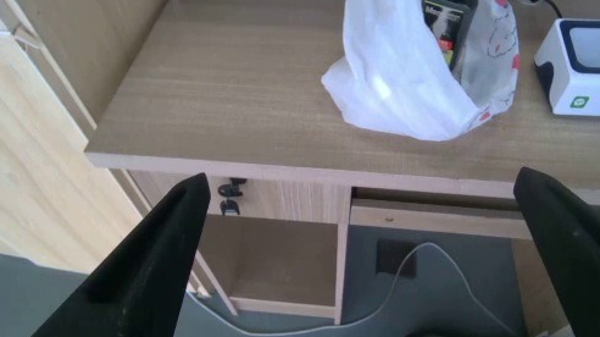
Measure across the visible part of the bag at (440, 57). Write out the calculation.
True size ~ 21.6 cm
Opposite edges: (343, 57), (518, 57)
Apparent size = 518 - 343 = 175 px
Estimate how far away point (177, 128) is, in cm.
47.1
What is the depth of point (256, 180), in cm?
47.5
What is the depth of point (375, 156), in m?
0.452
